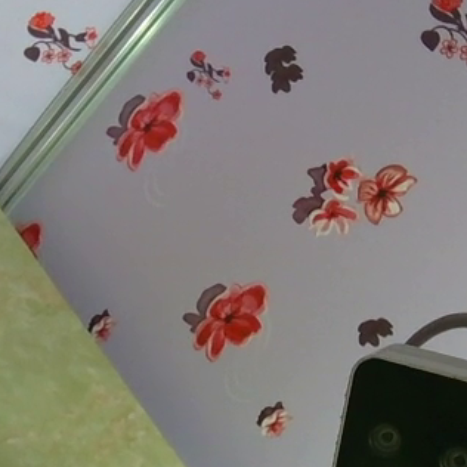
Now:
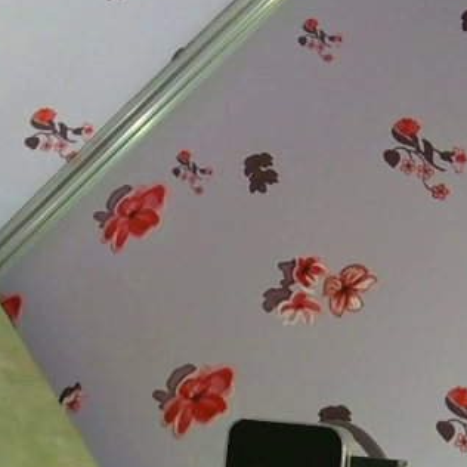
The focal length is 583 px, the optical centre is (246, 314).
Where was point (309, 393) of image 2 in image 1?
[347, 308]
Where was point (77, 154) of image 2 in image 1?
[83, 64]
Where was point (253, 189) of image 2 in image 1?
[276, 89]
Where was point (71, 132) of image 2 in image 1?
[73, 39]
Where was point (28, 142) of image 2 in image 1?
[28, 53]
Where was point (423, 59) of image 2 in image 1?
out of view
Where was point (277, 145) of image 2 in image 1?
[299, 36]
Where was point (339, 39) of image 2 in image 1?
out of view
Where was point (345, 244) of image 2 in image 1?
[380, 143]
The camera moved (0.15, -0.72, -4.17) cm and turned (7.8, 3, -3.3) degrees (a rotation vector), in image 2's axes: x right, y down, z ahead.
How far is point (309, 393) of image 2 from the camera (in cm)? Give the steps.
Same point in image 1: (347, 308)
Lens distortion: small
Without the rotation = (347, 308) rotated by (-7.8, -3, 3.3) degrees = (314, 392)
Shift in x = 314 - 309 = 5 px, too small to triangulate
Depth: about 73.0 cm
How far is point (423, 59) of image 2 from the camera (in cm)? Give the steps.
Same point in image 1: out of view, so can't triangulate
Depth: about 73.8 cm
